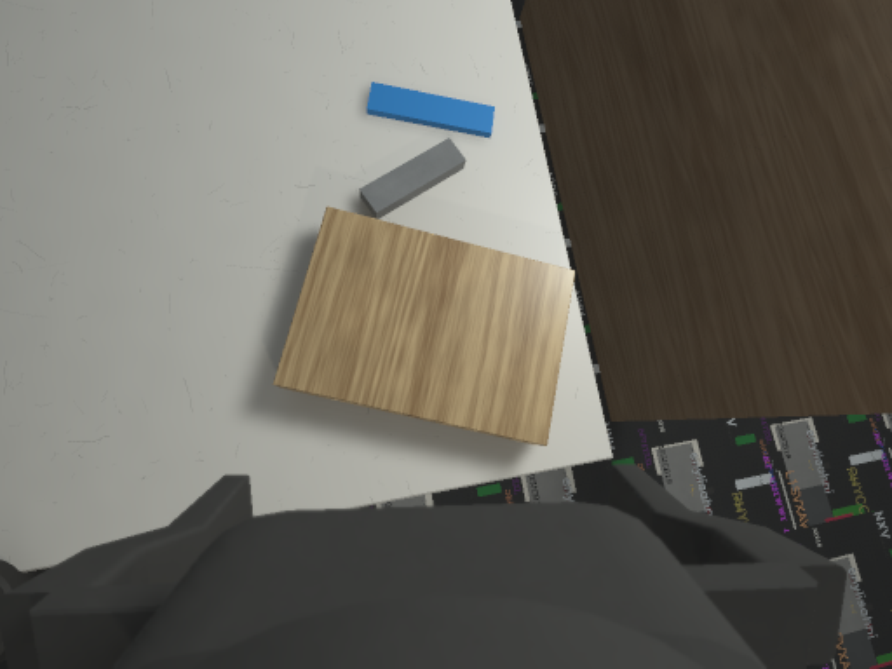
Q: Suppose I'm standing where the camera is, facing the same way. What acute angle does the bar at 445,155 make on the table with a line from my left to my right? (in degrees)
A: 36
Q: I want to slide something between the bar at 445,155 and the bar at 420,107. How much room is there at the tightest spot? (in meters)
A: 0.022
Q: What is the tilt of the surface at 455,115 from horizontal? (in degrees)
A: 1
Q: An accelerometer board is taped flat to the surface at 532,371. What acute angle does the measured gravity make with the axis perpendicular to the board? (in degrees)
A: 0
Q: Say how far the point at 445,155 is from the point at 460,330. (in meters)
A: 0.199
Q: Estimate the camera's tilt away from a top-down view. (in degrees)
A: 14
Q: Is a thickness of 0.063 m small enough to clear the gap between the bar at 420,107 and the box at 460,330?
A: Yep.
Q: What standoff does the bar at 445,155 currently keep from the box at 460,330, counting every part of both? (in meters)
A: 0.018
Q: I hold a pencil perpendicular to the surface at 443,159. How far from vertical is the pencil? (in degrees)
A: 1
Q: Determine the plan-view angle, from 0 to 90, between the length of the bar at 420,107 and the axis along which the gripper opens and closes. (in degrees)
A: 8
